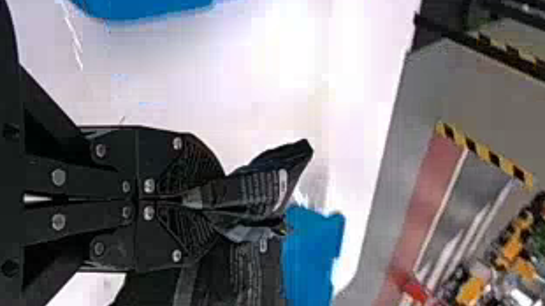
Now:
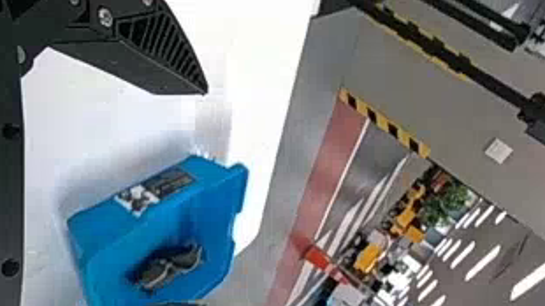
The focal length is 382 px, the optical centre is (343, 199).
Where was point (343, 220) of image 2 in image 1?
[442, 253]
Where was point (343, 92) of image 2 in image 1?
[440, 125]
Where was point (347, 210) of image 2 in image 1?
[446, 242]
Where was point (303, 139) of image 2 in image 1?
[399, 172]
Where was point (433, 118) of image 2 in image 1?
[540, 144]
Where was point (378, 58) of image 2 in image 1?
[475, 86]
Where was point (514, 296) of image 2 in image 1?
out of view
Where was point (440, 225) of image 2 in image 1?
out of view
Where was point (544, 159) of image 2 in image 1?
out of view
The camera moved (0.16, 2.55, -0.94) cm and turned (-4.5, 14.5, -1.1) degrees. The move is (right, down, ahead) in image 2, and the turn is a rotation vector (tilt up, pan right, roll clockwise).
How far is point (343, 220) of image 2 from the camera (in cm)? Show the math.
Same point in image 1: (442, 253)
Lens distortion: small
With the camera's turn undone = (442, 253) rotated by (4.5, -14.5, 1.1) degrees = (342, 222)
Parallax in y = 222 - 220 = 2 px, too small to triangulate
Estimated depth ≈ 602.3 cm
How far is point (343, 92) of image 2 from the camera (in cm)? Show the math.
Same point in image 1: (440, 125)
Lens distortion: small
With the camera's turn undone = (440, 125) rotated by (4.5, -14.5, 1.1) degrees = (344, 97)
Parallax in y = 97 - 92 = 5 px, too small to triangulate
Estimated depth ≈ 278.8 cm
